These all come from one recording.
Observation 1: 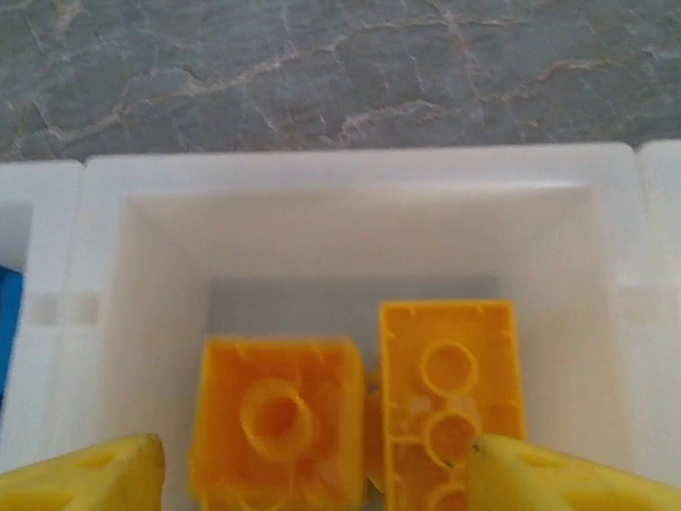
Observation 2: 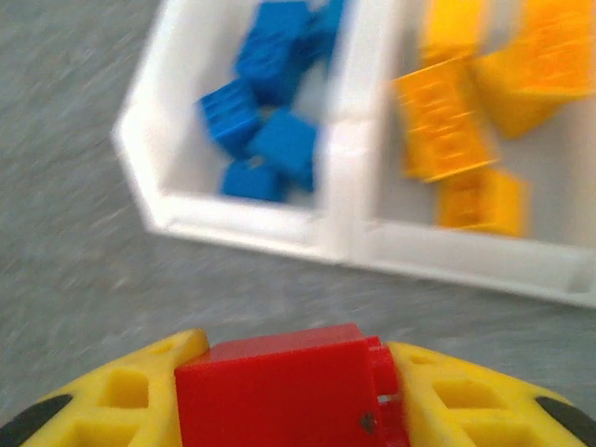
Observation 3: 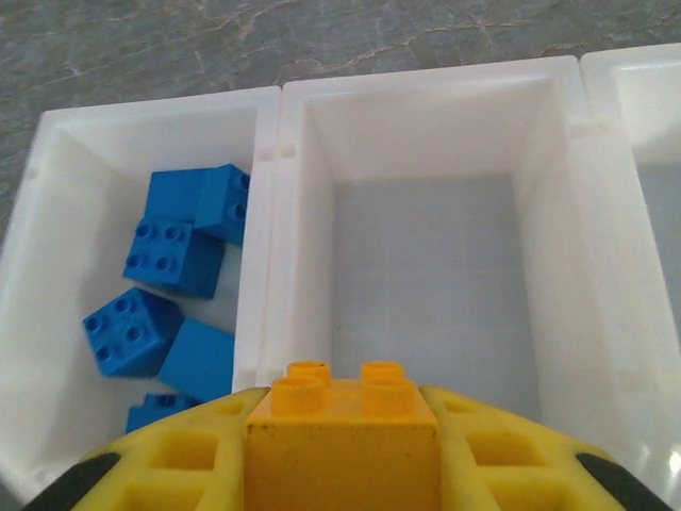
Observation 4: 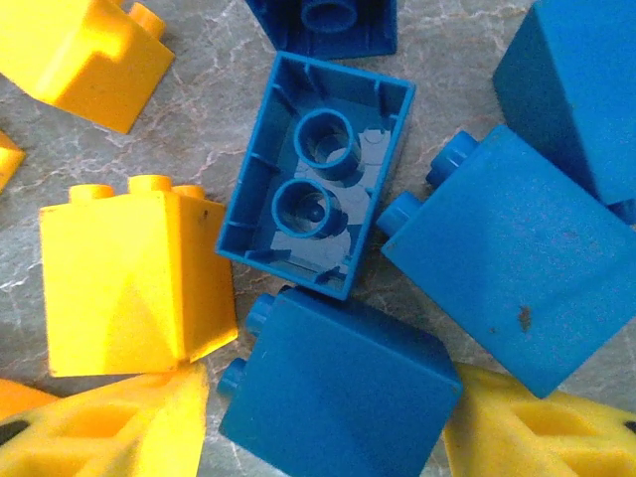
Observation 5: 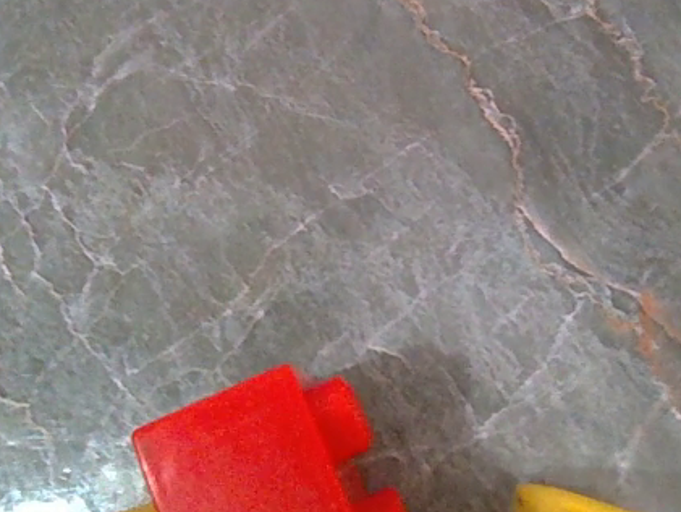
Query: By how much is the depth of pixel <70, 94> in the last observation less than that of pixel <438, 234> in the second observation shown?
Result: 49 mm.
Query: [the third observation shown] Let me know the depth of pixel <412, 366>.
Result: 208 mm.
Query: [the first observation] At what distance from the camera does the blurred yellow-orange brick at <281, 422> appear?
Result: 122 mm.
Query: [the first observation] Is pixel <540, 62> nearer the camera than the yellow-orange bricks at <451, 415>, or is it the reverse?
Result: The yellow-orange bricks at <451, 415>.
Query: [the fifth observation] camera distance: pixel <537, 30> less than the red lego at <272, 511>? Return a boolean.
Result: False
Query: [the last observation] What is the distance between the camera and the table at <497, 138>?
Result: 107 mm.
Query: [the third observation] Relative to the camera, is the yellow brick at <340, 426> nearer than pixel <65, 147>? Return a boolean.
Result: True
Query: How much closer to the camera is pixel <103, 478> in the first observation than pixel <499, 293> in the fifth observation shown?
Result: 30 mm.
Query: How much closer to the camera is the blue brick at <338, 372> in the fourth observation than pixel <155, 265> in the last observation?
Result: 34 mm.
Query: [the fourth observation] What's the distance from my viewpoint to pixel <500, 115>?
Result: 98 mm.
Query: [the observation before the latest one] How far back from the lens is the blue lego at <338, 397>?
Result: 73 mm.
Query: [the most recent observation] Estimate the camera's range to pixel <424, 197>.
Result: 106 mm.
